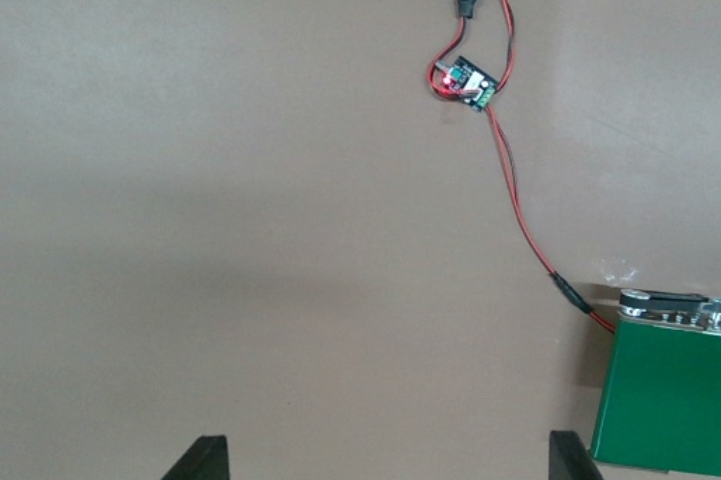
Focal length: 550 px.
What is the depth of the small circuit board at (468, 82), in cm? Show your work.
Physical size: about 4.9 cm
Edges: (450, 69), (490, 98)
Size in the image = sqrt((490 - 450)^2 + (98 - 69)^2) = 49 px
Depth = focal length * physical size / size in the image = 550 * 4.9 / 49 = 55.0 cm
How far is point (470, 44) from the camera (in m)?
0.542
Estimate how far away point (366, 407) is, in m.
0.611
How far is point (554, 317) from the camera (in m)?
0.594
